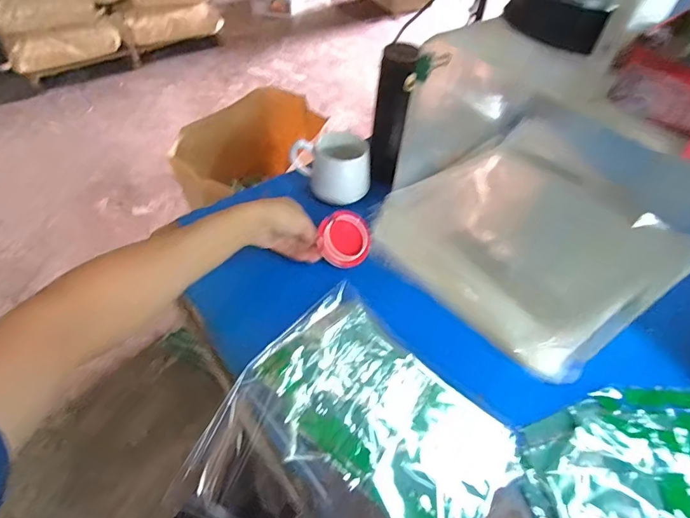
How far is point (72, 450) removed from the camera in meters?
1.120

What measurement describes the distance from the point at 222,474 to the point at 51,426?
0.976 metres

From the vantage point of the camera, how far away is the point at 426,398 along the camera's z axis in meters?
0.457

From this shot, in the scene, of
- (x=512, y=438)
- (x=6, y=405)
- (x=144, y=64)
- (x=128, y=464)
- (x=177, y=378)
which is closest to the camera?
(x=6, y=405)

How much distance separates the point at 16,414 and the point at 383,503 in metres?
0.321

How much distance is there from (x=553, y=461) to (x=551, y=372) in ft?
0.348

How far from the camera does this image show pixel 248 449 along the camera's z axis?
17.21 inches

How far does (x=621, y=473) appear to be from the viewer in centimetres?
42.0

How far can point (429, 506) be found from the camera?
40.4 cm

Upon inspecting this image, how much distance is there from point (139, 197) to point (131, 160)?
291mm

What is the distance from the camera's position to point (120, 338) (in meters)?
0.396

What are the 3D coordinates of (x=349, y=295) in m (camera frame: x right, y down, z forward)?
(0.006, 0.048, 0.540)

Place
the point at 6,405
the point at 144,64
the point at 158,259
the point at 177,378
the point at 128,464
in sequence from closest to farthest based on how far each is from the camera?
the point at 6,405, the point at 158,259, the point at 128,464, the point at 177,378, the point at 144,64

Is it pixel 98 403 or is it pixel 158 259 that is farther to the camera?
pixel 98 403

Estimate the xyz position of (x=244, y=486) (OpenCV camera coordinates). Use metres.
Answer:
(-0.104, 0.237, 0.428)

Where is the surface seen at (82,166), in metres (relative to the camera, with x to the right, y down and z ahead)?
(-1.141, -0.401, 1.782)

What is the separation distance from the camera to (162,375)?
125.1cm

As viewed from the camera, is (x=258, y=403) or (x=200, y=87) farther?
(x=200, y=87)

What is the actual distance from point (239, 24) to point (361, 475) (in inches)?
101.37

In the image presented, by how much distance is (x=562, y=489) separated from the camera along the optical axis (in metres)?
0.414

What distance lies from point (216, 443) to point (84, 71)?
86.30 inches

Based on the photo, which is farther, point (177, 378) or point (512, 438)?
point (177, 378)

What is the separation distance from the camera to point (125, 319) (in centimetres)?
39.0
